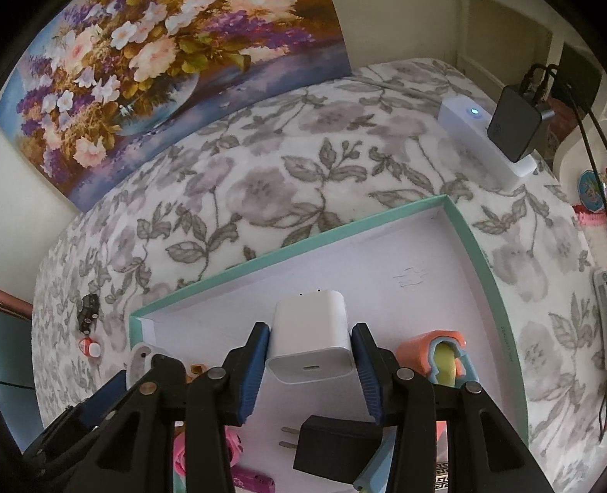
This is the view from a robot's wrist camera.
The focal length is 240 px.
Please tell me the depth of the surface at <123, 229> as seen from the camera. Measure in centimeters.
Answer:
27.4 cm
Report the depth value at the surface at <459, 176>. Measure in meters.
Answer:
0.179 m
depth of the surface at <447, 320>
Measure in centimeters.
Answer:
13.8 cm
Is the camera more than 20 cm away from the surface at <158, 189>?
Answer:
yes
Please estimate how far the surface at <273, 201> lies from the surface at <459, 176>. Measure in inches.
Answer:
6.9 in
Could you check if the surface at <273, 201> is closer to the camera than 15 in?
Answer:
yes
